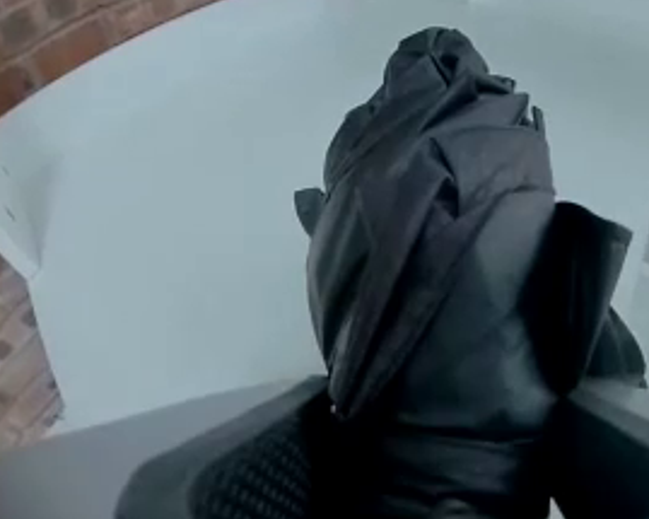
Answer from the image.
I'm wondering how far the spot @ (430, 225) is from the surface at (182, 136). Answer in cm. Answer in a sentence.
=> That's roughly 35.9 centimeters.
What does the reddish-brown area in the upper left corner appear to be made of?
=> It appears to be brick.
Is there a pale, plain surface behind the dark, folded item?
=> Yes, there is.
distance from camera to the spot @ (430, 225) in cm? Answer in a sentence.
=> I'd estimate 8.3 centimeters.
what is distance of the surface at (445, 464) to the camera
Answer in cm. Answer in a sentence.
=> That's 8.1 centimeters.
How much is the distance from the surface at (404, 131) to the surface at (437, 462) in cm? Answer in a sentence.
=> They're about 8.5 centimeters apart.
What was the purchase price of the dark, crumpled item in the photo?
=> The purchase price cannot be determined from the photo.
